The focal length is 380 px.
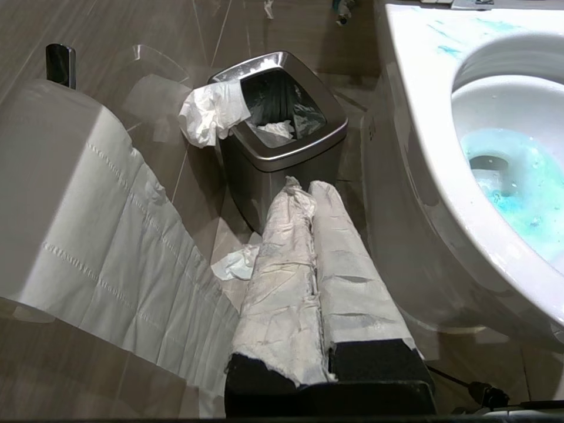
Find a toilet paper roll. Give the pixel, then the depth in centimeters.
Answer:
(27, 193), 15.7 centimeters

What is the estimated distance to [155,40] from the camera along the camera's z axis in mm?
461

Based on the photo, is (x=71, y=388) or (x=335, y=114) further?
(x=335, y=114)

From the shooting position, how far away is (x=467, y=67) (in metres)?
0.513

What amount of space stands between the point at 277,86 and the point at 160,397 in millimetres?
537

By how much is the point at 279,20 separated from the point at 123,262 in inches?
41.54

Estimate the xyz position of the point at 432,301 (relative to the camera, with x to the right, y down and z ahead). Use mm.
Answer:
(278, 169, 723)

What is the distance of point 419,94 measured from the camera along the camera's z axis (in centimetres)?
46.8

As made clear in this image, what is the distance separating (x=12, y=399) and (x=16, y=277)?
7.12 inches

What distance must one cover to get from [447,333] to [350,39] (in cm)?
78.3

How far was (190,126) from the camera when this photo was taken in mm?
569

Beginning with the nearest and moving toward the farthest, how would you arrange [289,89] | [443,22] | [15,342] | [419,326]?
[15,342]
[443,22]
[289,89]
[419,326]

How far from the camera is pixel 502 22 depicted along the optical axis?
1.725 feet

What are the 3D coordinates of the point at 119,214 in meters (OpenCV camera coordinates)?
(-0.089, 0.002, 0.207)

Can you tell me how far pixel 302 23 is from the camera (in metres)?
1.091

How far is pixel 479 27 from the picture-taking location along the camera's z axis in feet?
1.716

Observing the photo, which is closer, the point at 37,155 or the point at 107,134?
the point at 37,155

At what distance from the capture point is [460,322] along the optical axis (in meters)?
0.693
